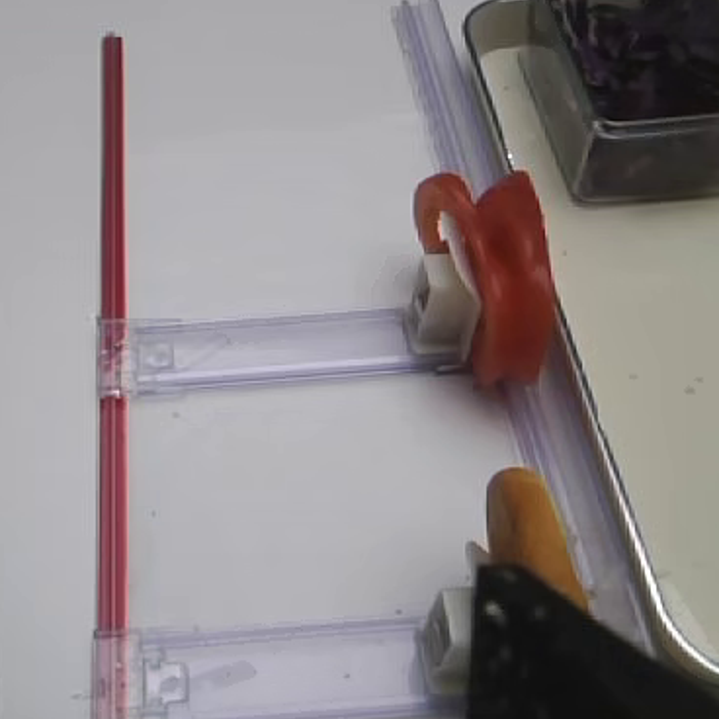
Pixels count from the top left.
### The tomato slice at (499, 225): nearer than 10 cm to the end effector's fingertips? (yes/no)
no

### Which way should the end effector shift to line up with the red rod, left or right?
left

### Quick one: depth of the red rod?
~35.8 cm

